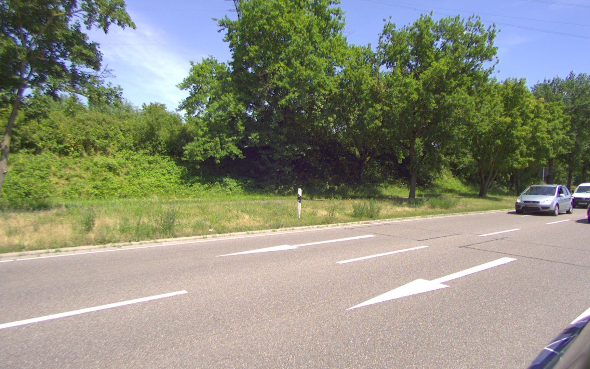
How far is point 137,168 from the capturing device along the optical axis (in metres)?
19.3

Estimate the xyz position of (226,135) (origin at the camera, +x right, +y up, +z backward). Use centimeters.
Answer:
(-418, 283, -2035)

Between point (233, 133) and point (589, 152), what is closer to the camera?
point (233, 133)

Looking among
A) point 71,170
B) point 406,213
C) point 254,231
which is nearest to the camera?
point 254,231

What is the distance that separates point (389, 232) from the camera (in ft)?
34.1

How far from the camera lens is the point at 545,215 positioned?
16687mm

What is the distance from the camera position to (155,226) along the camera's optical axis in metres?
8.57

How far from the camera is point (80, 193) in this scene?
1524 centimetres

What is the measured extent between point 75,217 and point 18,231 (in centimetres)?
150

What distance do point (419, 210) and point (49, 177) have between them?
1737cm

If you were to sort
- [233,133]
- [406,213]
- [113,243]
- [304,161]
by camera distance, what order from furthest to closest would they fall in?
[304,161]
[233,133]
[406,213]
[113,243]

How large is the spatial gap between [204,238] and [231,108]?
38.8ft

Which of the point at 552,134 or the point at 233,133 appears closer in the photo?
the point at 233,133

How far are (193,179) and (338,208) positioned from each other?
9214 millimetres

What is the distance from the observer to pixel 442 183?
137ft

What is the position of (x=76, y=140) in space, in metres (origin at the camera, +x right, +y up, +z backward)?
(-12.36, 2.38, -18.66)

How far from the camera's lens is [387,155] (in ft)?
127

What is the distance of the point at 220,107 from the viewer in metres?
19.7

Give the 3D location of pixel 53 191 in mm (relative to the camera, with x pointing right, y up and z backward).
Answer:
(-10995, -316, -15033)

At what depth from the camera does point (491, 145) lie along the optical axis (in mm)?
25409

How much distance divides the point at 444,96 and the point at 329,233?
1108 centimetres

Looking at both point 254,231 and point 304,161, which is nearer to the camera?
point 254,231

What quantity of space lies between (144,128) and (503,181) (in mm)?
57994
